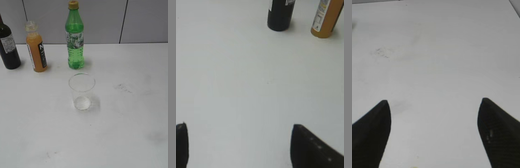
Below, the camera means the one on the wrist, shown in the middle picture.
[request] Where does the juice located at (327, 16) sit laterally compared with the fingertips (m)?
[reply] Should be 0.206 metres right.
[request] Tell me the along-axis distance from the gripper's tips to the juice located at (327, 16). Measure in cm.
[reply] Still 39.4 centimetres.
